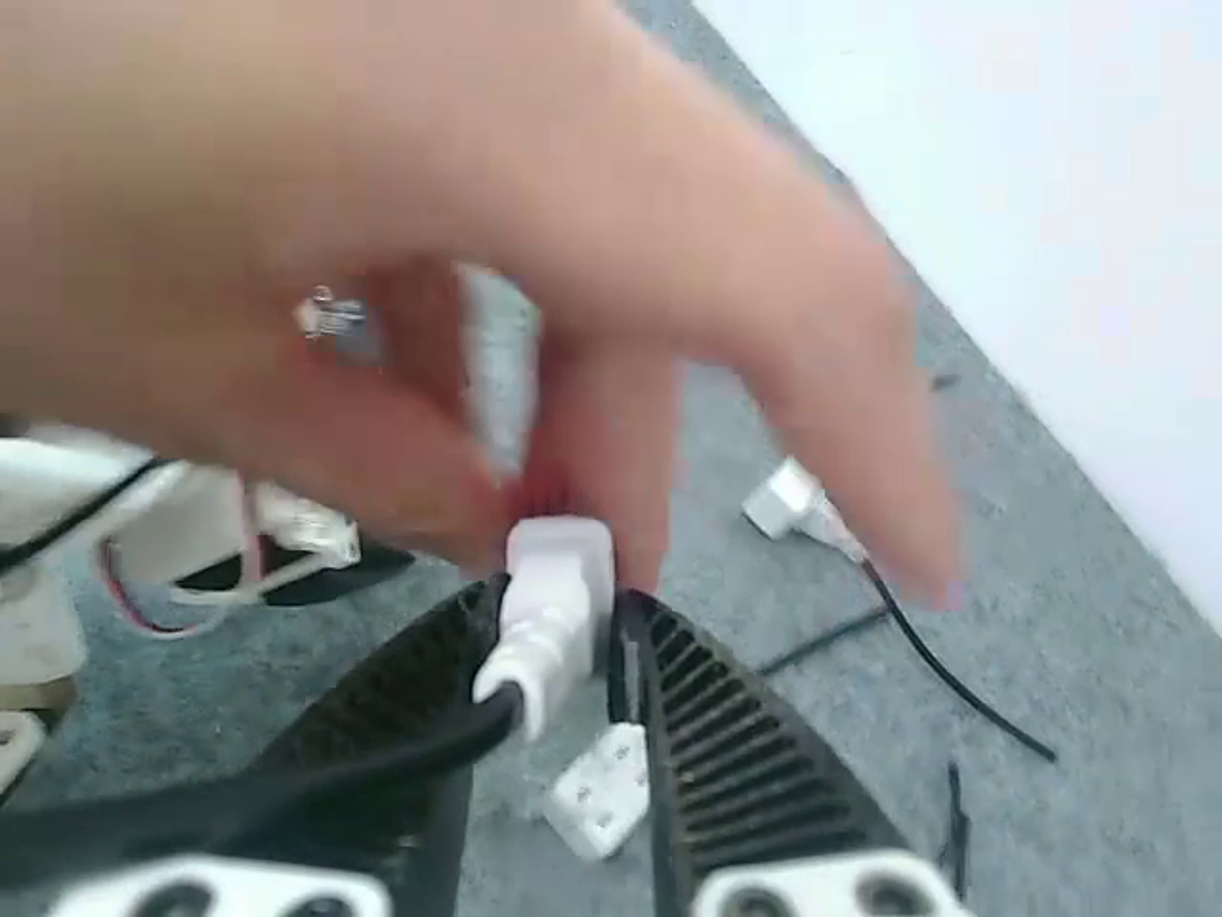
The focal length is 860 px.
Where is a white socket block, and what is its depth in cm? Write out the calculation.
Location: (596, 803)
Edge pixels: (576, 758), (641, 823)
Span in the image = √((641 − 576)² + (823 − 758)²) = 92 px
Real span ≈ 3.3 cm
Depth = focal length × real span / span in the image = 860 × 3.3 / 92 = 30.8 cm
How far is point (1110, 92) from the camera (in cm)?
43.0
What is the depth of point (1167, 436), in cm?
46.9
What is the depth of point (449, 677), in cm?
10.3
